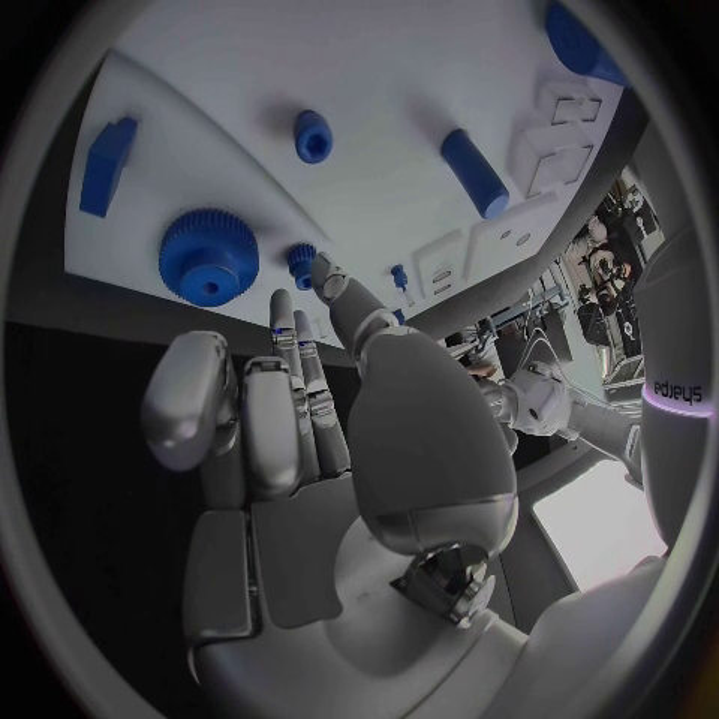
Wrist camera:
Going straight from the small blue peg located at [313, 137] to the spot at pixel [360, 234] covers 8.3 cm.
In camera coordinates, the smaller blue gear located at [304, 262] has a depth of 12.5 cm.
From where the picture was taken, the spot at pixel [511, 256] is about 22.5 cm away.
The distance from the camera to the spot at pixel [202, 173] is 6.1 cm.
